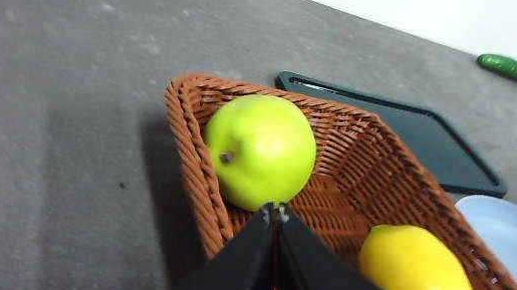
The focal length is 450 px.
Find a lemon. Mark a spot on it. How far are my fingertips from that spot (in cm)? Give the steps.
Where the fingertips would meet: at (275, 218), depth ~ 13.3 cm
Lemon: at (405, 260), depth ~ 25.1 cm
Forward = object depth - fingertip depth = 25.1 - 13.3 = 11.8 cm
Right of the fingertips ~ 7.1 cm
Down from the fingertips ~ 4.7 cm
Straight-line distance = sqrt(forward**2 + right**2 + down**2) = sqrt(11.8**2 + 7.1**2 + 4.7**2) = 14.6 cm
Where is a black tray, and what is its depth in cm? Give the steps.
Location: (461, 171)
Edges: (330, 83), (506, 191)
Size in pixels = sqrt((506 - 330)**2 + (191 - 83)**2) = 206 px
True size ~ 24.0 cm
Distance from the camera = focal length * true size / size in pixels = 450 * 24.0 / 206 = 52.4 cm
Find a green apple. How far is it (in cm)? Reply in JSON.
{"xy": [260, 139], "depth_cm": 25.6}
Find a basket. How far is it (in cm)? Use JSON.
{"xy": [369, 181], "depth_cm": 36.6}
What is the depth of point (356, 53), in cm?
72.5
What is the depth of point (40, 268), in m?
0.22
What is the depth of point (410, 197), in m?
0.34
